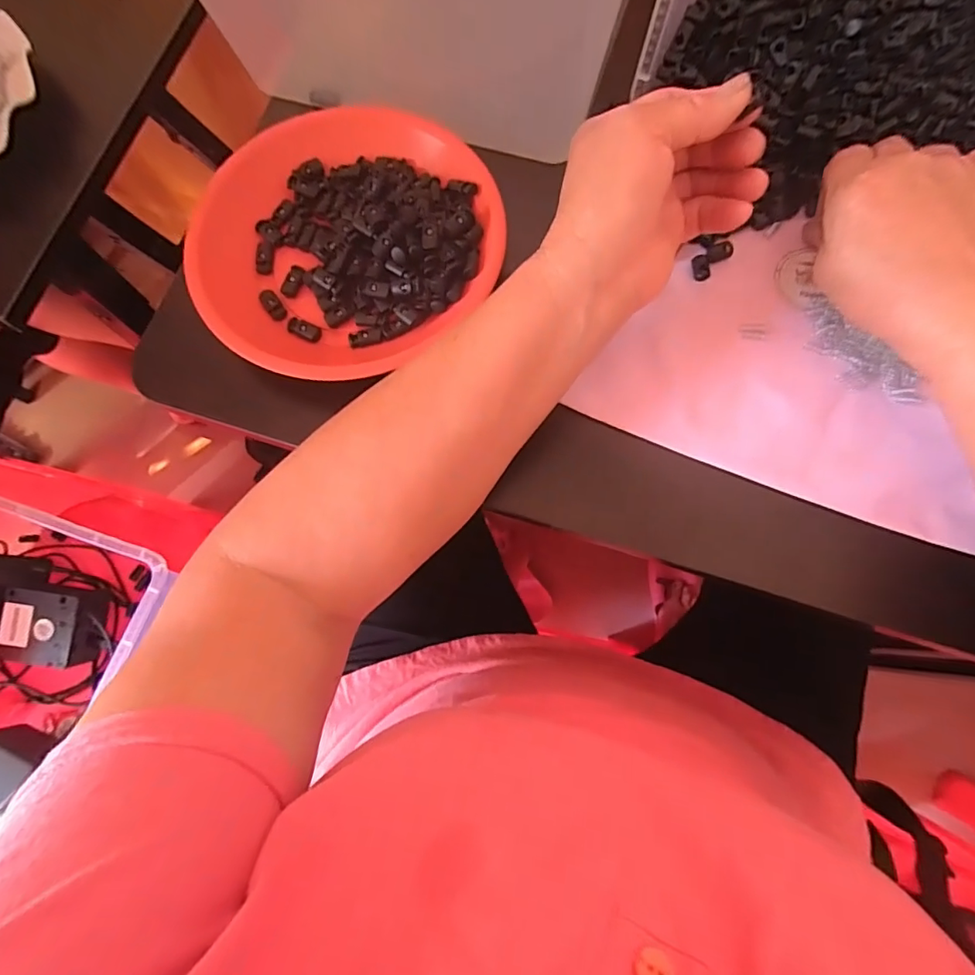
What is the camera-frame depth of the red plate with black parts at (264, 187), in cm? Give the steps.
Opposite edges: (183, 243), (505, 243)
Actual span across the view ≈ 20.5 cm
Span in the image = 505 − 183 = 322 px
Focal length ≈ 520 px
Distance from the camera = focal length × actual span / span in the image = 520 × 20.5 / 322 = 33.1 cm
